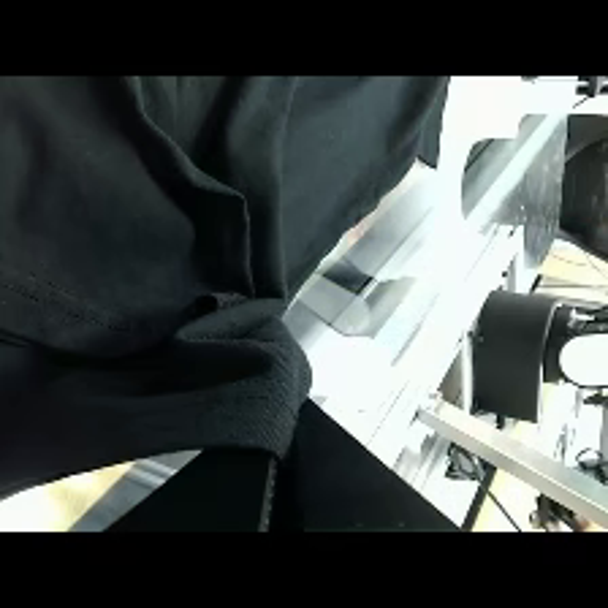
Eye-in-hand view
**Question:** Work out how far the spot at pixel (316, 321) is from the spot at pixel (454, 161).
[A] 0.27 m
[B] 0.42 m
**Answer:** A

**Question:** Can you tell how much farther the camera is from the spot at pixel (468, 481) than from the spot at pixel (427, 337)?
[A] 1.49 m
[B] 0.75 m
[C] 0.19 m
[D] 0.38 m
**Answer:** C

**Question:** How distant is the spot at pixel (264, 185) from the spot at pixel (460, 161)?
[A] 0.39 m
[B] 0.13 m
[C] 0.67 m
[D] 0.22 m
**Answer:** A

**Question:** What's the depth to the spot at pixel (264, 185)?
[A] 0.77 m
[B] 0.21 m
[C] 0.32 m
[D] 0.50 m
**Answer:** C

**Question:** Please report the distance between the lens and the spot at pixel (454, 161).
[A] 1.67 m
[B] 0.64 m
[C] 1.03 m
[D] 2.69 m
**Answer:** B

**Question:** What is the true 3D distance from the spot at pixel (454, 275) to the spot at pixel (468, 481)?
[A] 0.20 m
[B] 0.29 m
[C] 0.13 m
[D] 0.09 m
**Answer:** B

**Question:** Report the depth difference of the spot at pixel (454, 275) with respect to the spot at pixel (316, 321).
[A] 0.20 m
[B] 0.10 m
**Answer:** A

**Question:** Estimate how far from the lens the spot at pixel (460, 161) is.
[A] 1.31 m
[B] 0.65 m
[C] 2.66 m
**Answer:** B

